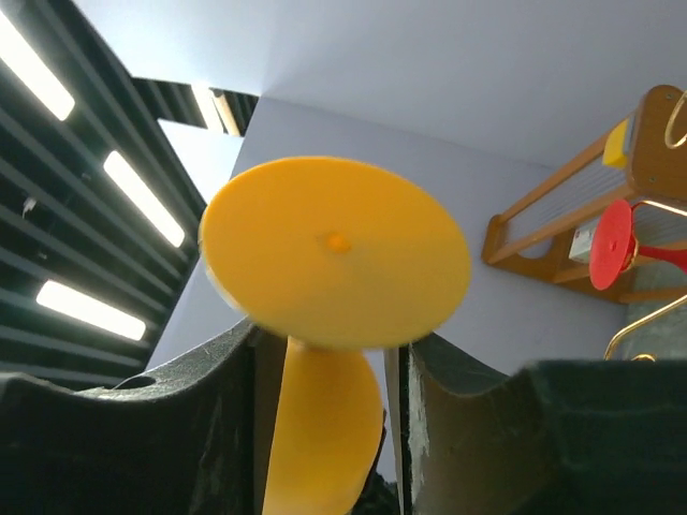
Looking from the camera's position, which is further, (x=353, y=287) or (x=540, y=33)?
(x=540, y=33)

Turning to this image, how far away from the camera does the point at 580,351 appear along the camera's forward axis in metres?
0.831

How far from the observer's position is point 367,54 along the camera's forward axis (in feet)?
2.522

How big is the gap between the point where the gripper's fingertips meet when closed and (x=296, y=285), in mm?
49

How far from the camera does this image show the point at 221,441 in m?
0.072

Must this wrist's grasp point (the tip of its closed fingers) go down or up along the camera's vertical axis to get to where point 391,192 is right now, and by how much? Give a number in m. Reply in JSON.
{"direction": "up", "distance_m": 0.036}

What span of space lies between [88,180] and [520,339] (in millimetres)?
2328

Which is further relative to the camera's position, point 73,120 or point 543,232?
point 73,120

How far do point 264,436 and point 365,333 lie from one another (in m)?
0.039

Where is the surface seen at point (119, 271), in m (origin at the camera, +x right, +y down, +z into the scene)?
(-1.538, 0.116, 2.782)

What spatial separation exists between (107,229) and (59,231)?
1.145 ft

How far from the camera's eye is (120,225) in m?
2.627

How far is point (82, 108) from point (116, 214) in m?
0.684

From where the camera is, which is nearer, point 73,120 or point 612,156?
point 612,156

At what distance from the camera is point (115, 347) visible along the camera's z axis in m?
2.974

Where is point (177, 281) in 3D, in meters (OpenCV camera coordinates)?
(-1.466, 0.229, 3.548)

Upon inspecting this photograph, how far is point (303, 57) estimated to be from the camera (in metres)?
0.818

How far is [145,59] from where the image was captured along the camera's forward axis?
3.126 feet

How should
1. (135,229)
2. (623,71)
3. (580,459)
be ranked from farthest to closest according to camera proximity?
(135,229)
(623,71)
(580,459)

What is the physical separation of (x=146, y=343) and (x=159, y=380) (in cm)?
371.1

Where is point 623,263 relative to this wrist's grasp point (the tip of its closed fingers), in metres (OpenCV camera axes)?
(0.208, -0.010, 0.165)

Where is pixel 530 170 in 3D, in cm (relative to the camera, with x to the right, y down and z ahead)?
(39.8, -18.8, 93.3)

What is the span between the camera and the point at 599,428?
0.102 feet

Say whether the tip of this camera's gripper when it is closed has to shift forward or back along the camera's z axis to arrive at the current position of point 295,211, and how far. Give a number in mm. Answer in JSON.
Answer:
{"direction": "back", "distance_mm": 34}

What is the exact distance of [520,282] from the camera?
868 mm

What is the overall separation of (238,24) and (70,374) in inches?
105.80

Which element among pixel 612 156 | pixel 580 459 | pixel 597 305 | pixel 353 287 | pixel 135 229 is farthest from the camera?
pixel 135 229
